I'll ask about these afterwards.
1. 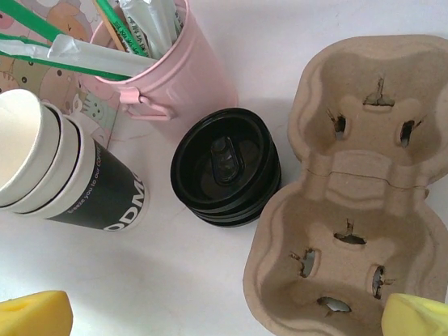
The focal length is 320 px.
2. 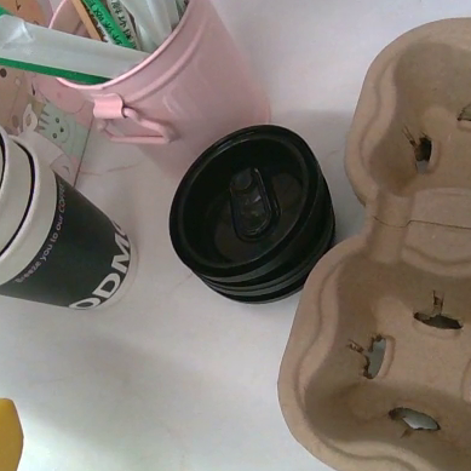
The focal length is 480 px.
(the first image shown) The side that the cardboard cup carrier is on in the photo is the right.
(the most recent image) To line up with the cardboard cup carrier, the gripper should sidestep right.
